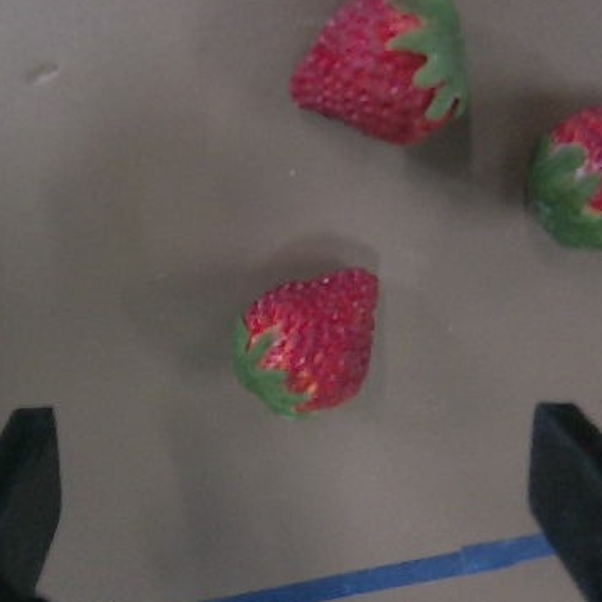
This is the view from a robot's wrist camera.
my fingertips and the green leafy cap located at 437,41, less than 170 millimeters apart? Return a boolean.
true
